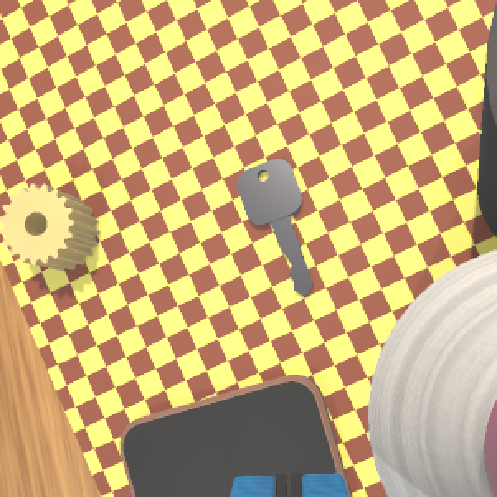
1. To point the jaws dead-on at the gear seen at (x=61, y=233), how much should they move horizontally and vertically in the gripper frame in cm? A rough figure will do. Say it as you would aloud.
left by seven centimetres, up by two centimetres
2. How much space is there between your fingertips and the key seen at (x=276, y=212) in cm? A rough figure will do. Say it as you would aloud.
fourteen centimetres
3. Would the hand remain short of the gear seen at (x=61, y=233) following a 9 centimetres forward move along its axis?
yes
